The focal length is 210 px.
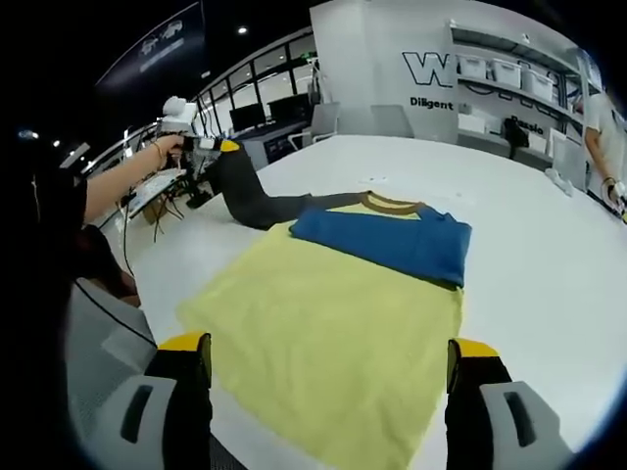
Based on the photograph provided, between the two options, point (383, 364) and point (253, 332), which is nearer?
point (383, 364)

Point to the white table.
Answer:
[528, 246]

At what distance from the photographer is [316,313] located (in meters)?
0.240

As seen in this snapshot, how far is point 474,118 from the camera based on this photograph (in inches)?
48.22

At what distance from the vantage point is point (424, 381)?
6.02 inches

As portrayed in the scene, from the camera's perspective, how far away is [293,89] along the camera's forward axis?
292.2 cm

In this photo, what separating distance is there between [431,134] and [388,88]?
77.4 cm

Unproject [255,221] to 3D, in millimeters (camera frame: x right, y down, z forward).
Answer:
(-148, -51, 419)

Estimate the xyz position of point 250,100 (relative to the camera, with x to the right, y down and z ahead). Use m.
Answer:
(-1.637, -3.191, 3.492)

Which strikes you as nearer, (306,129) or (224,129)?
(306,129)

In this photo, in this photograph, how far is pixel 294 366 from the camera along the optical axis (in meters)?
0.191

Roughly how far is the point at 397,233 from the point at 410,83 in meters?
2.539

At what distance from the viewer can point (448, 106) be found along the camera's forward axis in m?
1.677

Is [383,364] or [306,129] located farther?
[306,129]

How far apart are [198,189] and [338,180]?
26.01 inches

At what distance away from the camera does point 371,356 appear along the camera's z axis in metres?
0.187

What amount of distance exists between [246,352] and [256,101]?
476.3 cm

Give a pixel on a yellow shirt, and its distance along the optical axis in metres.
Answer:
(334,323), 0.226 metres

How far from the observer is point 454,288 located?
0.747 ft
